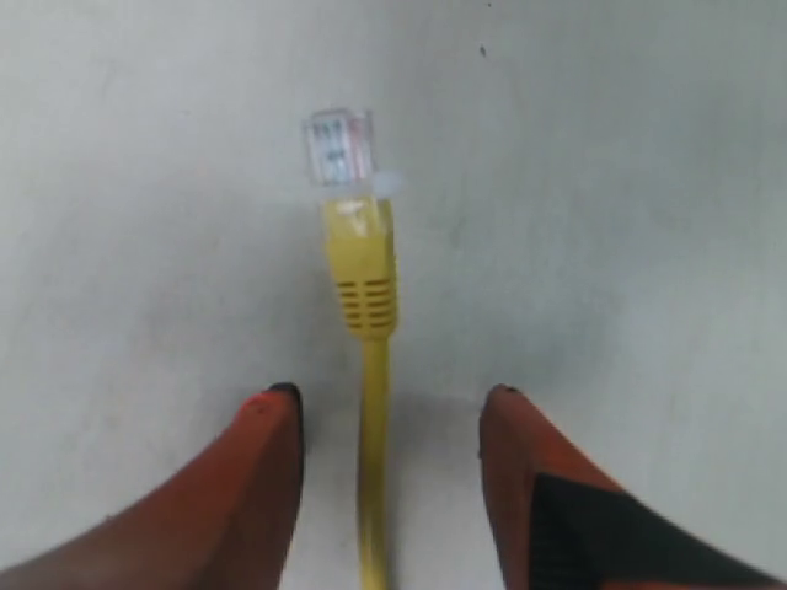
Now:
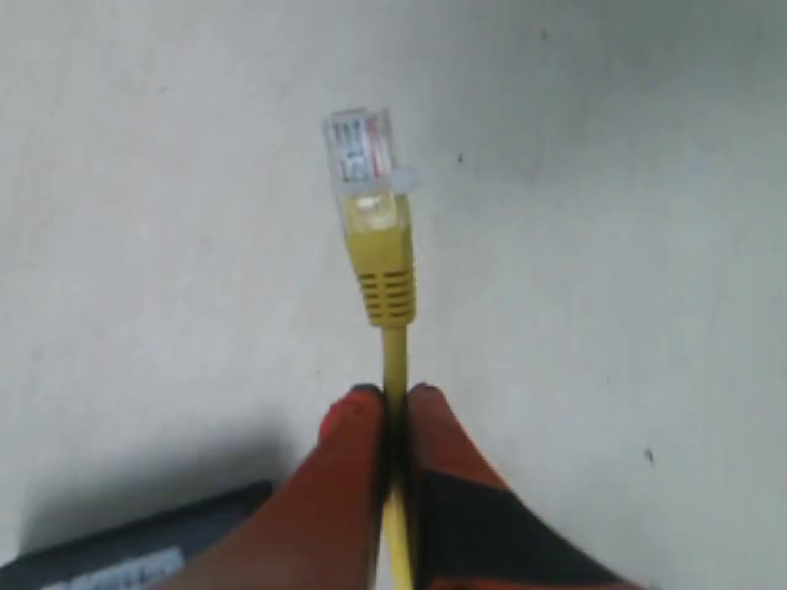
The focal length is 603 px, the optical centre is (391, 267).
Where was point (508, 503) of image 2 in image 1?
on the gripper
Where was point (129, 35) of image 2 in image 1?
out of view
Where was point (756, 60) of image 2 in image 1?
[723, 123]
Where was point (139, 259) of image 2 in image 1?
out of view
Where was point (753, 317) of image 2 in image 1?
[714, 433]
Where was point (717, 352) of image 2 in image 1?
[674, 476]
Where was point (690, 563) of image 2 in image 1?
out of view
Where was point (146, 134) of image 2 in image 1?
out of view
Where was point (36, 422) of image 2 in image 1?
out of view
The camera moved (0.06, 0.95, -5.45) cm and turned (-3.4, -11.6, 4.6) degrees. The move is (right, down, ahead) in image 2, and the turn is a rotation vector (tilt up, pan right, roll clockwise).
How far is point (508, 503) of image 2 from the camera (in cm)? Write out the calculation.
Match in image 1: it moves with the camera, so can't triangulate
Depth ≈ 7.7 cm
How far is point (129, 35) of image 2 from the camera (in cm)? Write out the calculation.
Match in image 1: out of view, so can't triangulate
Depth ≈ 21.1 cm
